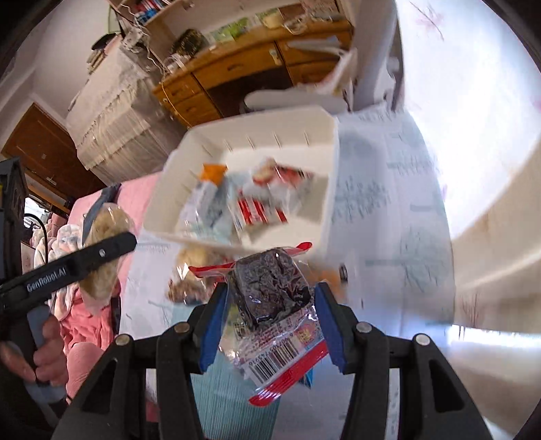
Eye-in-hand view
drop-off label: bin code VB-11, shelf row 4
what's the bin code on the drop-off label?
the bin code is VB-11.
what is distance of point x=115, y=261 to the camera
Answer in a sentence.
I'd say 137 mm.
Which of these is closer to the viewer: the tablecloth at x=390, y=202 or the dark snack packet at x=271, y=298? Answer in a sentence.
The dark snack packet is in front.
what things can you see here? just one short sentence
there's a white box with packets in it, a patterned tablecloth, a globe, a wooden desk and some pink seating.
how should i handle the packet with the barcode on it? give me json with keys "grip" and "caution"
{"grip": "hold it gently by the sides or edges", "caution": "don't squeeze hard, the wrapping could tear or the contents get crushed"}
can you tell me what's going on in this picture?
a gripper is holding a packet over a table, near an open container with a few more packets inside.
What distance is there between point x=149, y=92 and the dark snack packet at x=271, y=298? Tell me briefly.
Roughly 1618 mm.
